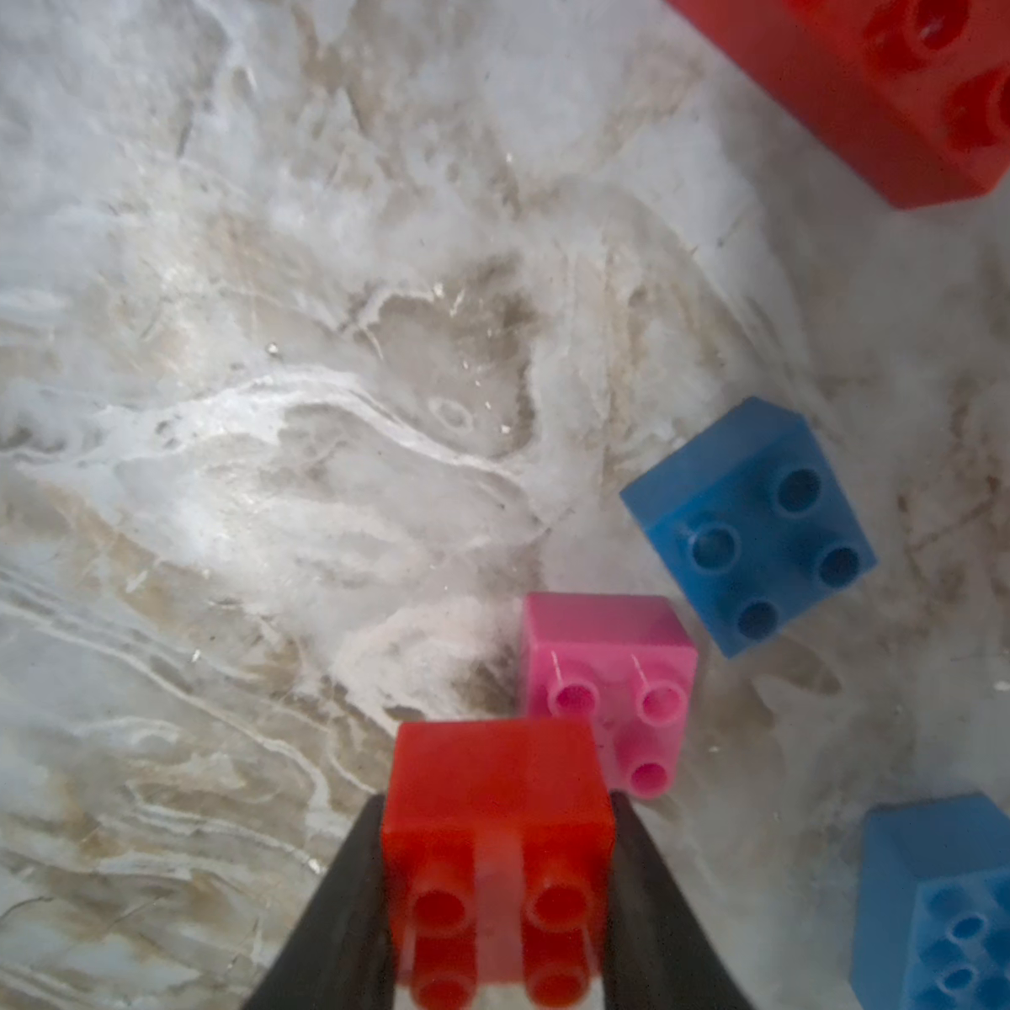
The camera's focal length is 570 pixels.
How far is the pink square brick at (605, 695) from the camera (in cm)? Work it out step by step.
Real span ≈ 3.1 cm
Edge pixels: (524, 693), (689, 699)
Span in the image = √((689 − 524)² + (699 − 693)²) = 165 px
Distance = focal length × real span / span in the image = 570 × 3.1 / 165 = 10.7 cm
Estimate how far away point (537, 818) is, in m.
0.076
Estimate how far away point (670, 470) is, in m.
0.109
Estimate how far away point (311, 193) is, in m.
0.096
